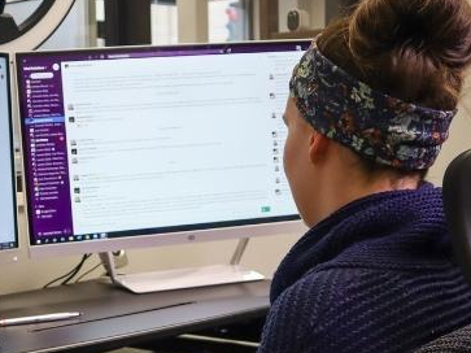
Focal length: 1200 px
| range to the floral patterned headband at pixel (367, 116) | 1.453 metres |
